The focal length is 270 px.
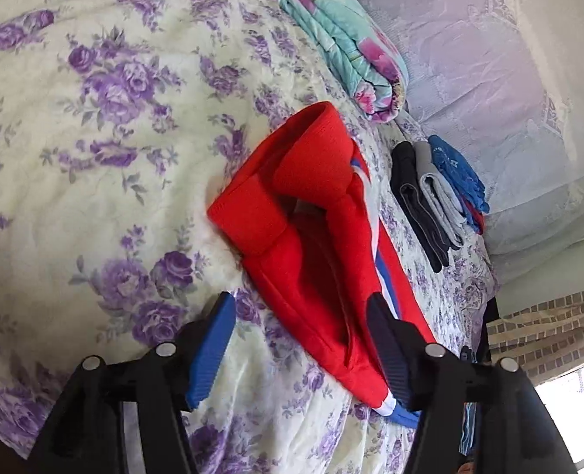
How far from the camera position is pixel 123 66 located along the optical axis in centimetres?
10.2

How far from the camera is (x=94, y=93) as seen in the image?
0.281 feet

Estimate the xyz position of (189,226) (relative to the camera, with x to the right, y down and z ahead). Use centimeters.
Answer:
(-4.6, -0.4, 11.5)

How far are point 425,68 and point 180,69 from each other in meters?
0.84

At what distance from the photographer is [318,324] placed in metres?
0.15

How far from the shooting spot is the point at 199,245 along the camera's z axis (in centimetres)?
11.7

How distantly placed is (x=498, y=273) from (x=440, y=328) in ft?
2.69

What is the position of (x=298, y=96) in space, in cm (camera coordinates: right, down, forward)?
(0.7, -15.8, 27.3)

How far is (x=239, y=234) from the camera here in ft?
0.43

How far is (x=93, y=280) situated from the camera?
0.247 ft

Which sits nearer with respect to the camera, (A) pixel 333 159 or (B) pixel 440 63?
(A) pixel 333 159

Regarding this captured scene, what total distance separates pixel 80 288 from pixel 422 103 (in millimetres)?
975

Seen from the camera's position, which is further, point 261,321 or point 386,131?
point 386,131

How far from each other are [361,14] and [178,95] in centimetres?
62.3

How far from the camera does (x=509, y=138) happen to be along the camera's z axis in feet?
2.20

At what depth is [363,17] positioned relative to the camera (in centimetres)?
47.6

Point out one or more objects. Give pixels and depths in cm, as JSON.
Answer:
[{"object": "rolled turquoise quilt", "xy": [339, 53], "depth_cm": 40.9}, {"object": "floral bedspread", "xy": [99, 128], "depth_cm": 8.8}, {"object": "red pants", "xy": [313, 231], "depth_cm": 15.2}]

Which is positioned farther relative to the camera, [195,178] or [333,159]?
[333,159]
